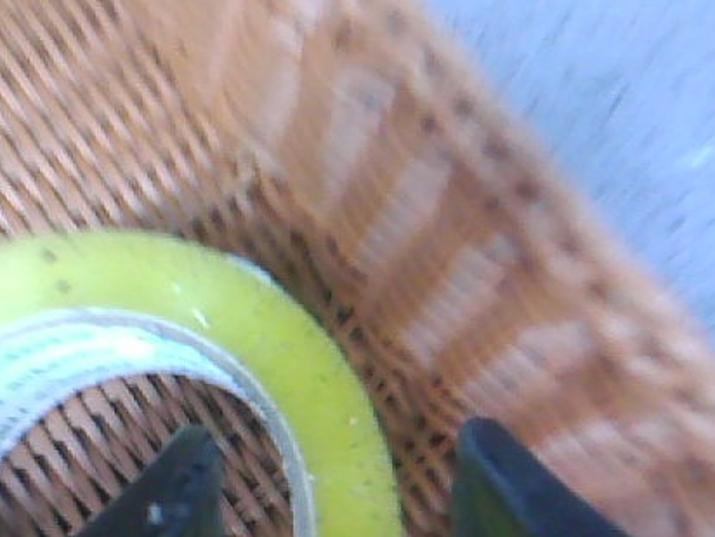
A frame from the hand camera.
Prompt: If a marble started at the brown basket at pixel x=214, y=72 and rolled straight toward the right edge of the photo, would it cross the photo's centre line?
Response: Yes.

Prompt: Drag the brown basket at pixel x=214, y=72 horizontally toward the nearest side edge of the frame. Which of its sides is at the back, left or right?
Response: Right.

